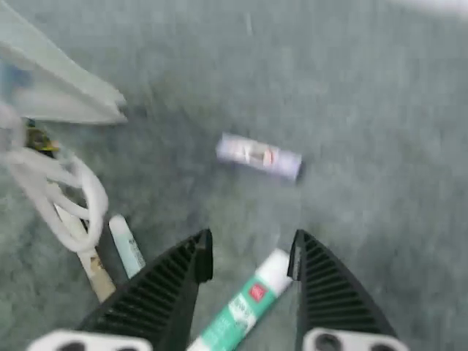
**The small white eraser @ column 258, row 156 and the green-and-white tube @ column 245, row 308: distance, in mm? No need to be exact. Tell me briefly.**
106 mm

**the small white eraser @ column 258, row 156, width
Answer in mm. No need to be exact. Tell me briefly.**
Something like 21 mm.

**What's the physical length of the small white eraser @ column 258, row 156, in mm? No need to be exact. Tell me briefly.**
66 mm end to end.

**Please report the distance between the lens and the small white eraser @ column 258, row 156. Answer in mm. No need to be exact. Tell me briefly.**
It's about 246 mm away.

